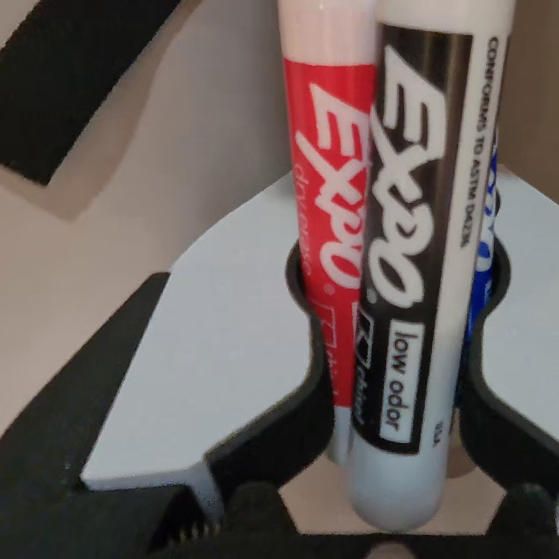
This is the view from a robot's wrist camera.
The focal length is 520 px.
Q1. What distance is the spot at pixel column 256, row 22 from the camera at (centimeters)?
A1. 13.1

Q2. Give me the depth of the spot at pixel column 243, row 363. Measure in centimeters.
A2. 8.2

Q3. Checking: how far is the spot at pixel column 243, row 363 from the spot at pixel column 28, row 60 (centimeters)?
A3. 8.9

